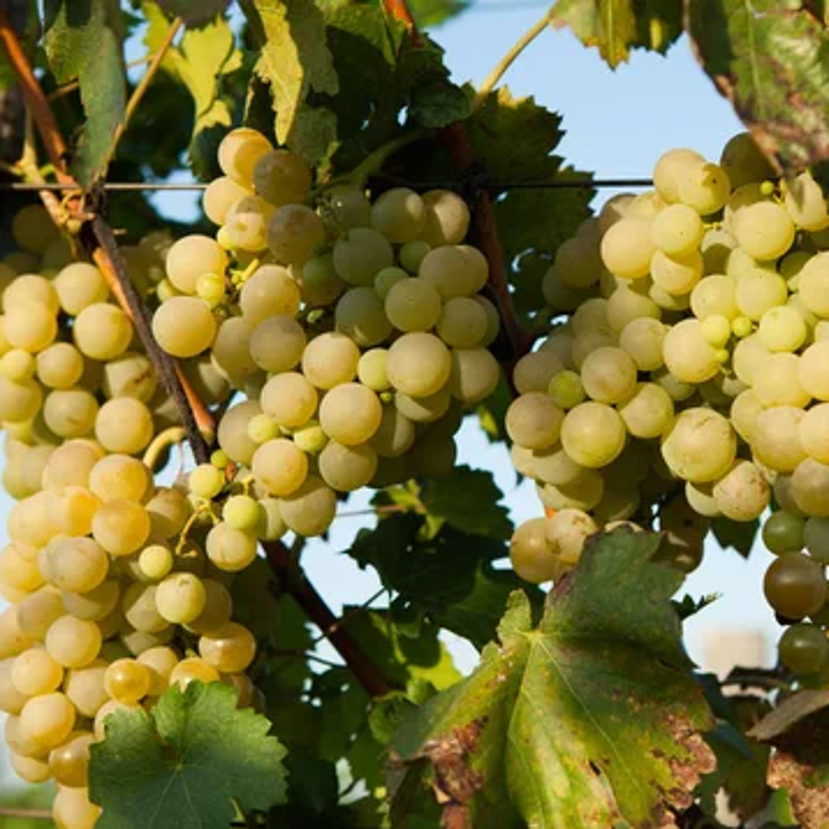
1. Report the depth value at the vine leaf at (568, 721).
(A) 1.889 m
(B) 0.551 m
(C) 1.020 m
(B)
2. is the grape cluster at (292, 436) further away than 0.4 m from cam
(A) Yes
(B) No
(A)
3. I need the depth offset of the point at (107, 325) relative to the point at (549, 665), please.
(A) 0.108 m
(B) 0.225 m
(A)
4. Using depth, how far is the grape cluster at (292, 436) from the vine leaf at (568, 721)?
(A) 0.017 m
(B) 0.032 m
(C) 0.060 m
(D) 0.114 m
(D)
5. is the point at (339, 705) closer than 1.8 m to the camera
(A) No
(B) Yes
(B)
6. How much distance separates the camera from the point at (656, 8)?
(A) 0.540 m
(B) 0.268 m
(A)
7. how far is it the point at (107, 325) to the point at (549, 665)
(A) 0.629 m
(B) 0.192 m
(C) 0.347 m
(B)
